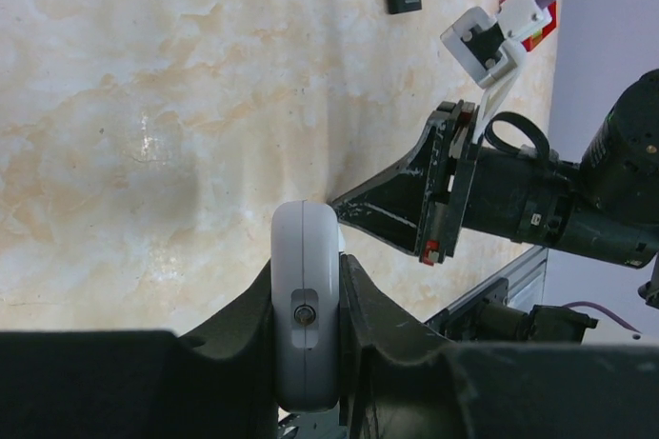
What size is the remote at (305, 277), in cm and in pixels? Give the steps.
Real span ≈ 5.2 cm
Opposite edges: (303, 412), (307, 201)
Span in pixels = √((307 - 303)² + (412 - 201)²) = 211 px
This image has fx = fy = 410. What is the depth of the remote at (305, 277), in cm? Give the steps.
Distance = focal length · real span / span in pixels = 410 · 5.2 / 211 = 10.1 cm
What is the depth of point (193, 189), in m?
0.251
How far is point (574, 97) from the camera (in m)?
0.711
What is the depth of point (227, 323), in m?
0.090
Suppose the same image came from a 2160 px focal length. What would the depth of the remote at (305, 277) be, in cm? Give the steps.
Distance = focal length · real span / span in pixels = 2160 · 5.2 / 211 = 53.2 cm
